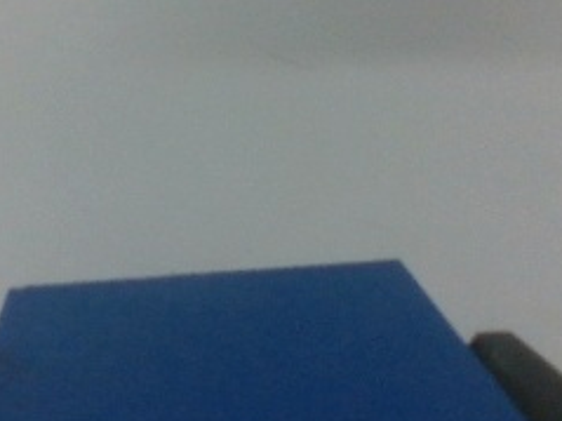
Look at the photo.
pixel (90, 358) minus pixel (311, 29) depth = -0.101 m
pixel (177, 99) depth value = 0.221 m
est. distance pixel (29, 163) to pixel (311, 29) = 0.066 m
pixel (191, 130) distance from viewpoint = 0.223 m
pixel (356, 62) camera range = 0.223 m
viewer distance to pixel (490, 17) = 0.224 m
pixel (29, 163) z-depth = 0.221 m
